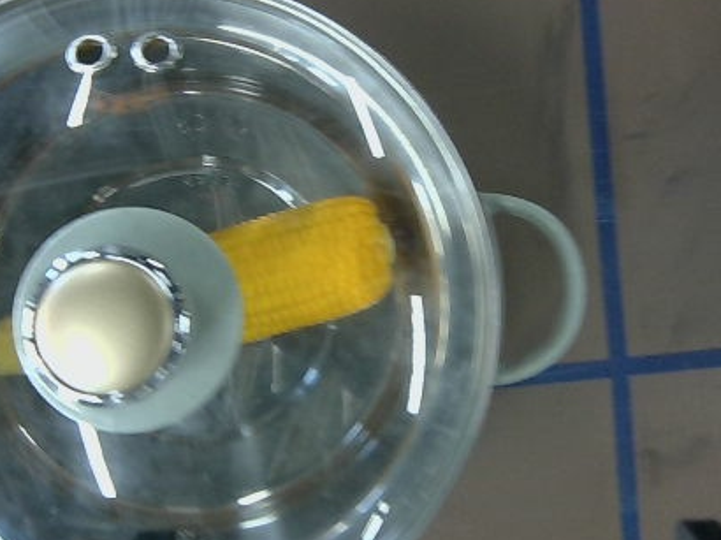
Along the viewing direction, how far away is the point at (461,257)?
1) 43.9 cm
2) 29.7 cm

2) 29.7 cm

whats closer to the camera the point at (122,526) or the point at (604,502)
1) the point at (604,502)
2) the point at (122,526)

2) the point at (122,526)

what's the real distance the point at (461,257) to the point at (503,23)
1) 34.7 cm
2) 16.7 cm

2) 16.7 cm

From where this photo was taken, how far away is the point at (503,23)?
1) 40.7 cm
2) 19.0 cm

1) 40.7 cm

distance camera the point at (635,231)
1) 81.2 cm
2) 41.1 cm

2) 41.1 cm

How far is the point at (605,442) from where the picture was taken?
1) 41.2 cm
2) 24.1 cm

1) 41.2 cm

Can you tell if the point at (245,157) is more than 23 cm away from the camera?
1) No
2) Yes

2) Yes

